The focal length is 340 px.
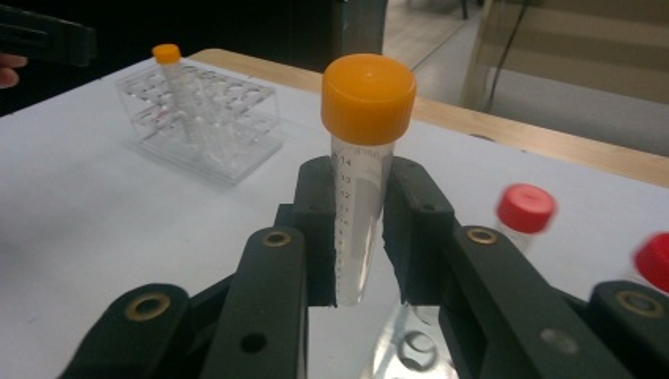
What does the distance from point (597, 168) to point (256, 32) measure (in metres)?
1.257

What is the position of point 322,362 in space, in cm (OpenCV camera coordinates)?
(-0.7, 11.2, 22.1)

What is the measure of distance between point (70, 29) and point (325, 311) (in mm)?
242

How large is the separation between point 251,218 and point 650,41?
144.8 centimetres

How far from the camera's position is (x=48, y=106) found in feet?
1.539

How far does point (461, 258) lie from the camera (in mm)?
69

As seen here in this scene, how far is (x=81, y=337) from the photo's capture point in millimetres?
232

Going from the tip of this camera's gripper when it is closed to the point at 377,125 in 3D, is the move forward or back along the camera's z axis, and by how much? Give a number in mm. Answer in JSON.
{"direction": "back", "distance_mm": 46}

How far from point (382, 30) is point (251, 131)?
189.9 cm

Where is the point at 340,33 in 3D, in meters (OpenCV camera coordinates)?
(0.027, -0.715, 1.575)

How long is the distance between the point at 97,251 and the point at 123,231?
0.026 meters

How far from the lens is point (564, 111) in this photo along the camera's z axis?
182.2 centimetres

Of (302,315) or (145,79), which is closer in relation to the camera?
(302,315)

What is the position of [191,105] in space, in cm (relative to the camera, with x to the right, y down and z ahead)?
(-13.6, -8.1, 32.8)

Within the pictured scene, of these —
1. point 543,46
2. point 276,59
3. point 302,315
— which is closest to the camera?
point 302,315

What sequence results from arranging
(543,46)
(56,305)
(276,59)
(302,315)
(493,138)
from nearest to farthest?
1. (302,315)
2. (56,305)
3. (493,138)
4. (543,46)
5. (276,59)

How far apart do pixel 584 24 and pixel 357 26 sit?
96.4 cm

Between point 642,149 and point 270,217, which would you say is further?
point 642,149

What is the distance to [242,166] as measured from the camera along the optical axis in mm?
356

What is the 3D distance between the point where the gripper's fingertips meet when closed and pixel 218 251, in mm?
208

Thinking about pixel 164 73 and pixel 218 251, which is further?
pixel 164 73

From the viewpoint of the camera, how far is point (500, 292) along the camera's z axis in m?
0.057

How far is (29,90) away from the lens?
22.90 inches

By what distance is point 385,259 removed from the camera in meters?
0.280

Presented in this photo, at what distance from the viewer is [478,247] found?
0.228ft

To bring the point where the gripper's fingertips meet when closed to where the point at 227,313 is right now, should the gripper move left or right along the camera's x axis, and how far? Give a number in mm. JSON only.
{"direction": "left", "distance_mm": 25}

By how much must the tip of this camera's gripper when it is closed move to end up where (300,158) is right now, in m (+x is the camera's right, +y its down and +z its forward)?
(-0.046, -0.040, 0.268)
